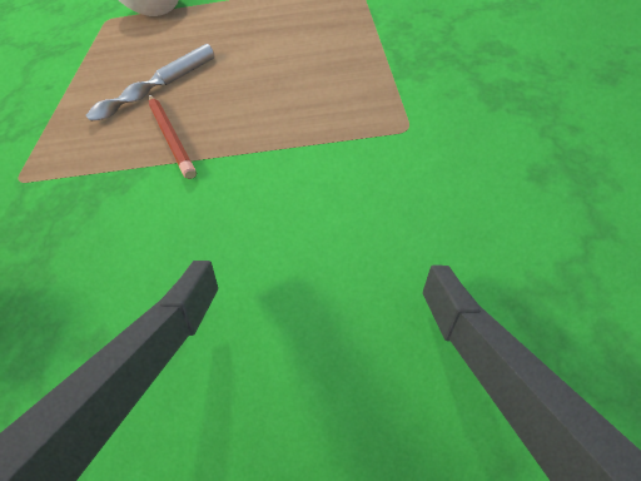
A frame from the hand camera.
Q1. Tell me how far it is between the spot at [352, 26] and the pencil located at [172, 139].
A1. It's about 20.3 centimetres.

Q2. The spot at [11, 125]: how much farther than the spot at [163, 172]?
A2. Roughly 3.9 centimetres.

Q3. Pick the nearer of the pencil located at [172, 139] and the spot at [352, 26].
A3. The pencil located at [172, 139] sits closer.

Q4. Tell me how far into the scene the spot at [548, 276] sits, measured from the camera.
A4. Looks like 12.7 centimetres.

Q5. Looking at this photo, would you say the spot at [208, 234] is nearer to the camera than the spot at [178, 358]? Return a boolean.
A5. false

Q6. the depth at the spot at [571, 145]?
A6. Somewhere near 16.0 centimetres.

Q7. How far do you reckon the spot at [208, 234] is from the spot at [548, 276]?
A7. ~19.0 centimetres

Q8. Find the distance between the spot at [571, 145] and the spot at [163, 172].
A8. roughly 27.8 centimetres

